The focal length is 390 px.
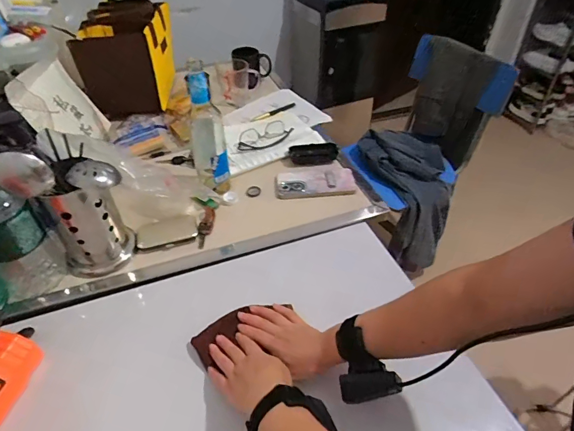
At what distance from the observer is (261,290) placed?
0.737 metres

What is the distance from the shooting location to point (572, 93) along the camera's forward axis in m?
2.277

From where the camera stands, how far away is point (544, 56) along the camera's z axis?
2.115m

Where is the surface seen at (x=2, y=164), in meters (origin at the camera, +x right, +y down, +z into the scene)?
(-0.340, -0.060, 0.471)

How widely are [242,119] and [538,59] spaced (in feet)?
6.378

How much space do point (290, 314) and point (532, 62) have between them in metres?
2.273

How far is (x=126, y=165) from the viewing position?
2.289 ft

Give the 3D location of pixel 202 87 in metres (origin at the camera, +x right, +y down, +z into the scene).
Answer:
(-0.146, -0.220, 0.677)

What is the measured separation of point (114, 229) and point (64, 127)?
317 mm

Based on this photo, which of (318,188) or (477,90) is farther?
(477,90)

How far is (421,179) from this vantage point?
135.4cm

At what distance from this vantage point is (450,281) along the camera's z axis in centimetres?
41.6

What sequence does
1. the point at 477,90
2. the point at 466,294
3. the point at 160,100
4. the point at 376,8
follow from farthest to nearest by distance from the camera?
the point at 376,8
the point at 477,90
the point at 160,100
the point at 466,294

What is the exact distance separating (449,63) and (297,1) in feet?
2.380

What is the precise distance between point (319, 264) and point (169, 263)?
0.272m

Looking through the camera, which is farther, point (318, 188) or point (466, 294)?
point (318, 188)

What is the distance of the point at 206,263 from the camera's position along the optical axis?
27.35 inches

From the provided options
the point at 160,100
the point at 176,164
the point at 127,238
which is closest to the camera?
the point at 127,238

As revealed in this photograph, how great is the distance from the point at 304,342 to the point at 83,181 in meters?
0.365

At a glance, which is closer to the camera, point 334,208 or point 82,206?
point 82,206

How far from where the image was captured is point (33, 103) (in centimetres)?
77.5

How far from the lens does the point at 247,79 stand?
1152mm

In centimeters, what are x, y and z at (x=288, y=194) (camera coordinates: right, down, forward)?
(0.4, -4.3, 81.6)
